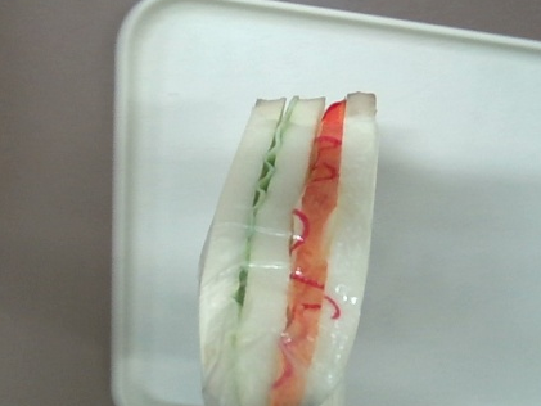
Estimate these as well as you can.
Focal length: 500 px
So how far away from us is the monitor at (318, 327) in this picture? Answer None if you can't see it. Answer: None
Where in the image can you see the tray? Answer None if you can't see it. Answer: (539, 249)
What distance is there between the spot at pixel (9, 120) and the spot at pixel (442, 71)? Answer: 0.237 meters
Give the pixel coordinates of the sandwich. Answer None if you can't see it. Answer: (287, 311)
